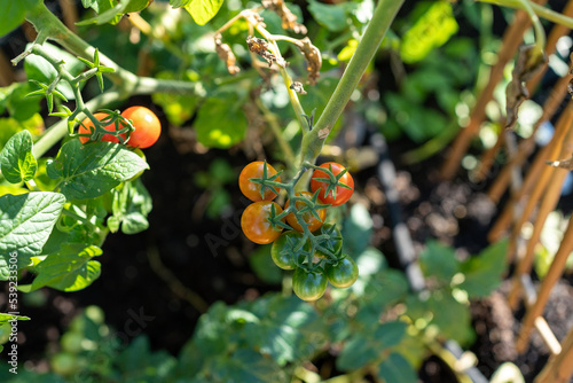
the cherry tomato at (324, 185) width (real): 2.5 cm
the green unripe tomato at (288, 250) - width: 2.2 cm
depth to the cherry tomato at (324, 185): 39.1 cm
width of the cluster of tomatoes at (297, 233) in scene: 5.9 cm
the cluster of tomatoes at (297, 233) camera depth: 38.3 cm
